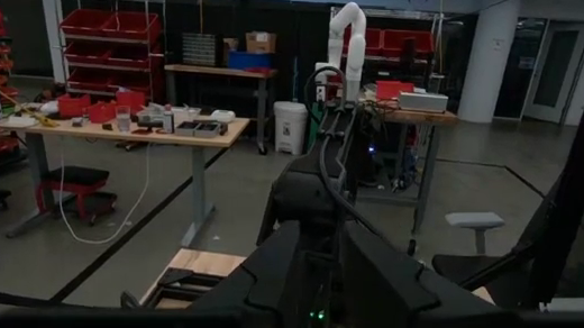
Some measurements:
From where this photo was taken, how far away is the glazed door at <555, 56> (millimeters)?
Its depth is about 5729 millimeters.
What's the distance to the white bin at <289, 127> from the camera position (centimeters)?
It's roughly 477.5 centimeters from the lens.
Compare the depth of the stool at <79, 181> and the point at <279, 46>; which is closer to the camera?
Pretty sure it's the stool at <79, 181>.
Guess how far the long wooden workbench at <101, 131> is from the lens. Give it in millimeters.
The camera is 2269 millimeters from the long wooden workbench at <101, 131>.
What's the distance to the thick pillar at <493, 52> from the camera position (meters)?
I'd estimate 5.584 meters.
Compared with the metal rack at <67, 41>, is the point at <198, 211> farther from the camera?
Nope
